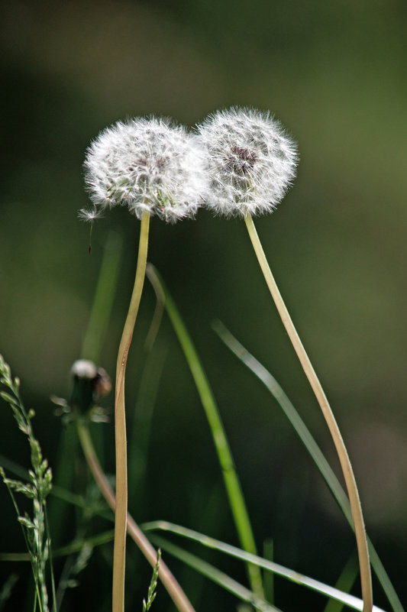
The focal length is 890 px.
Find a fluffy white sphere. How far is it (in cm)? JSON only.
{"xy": [146, 170], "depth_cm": 31.7}
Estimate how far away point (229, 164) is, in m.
0.34
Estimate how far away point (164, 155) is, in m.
0.32
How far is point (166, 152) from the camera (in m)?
0.33
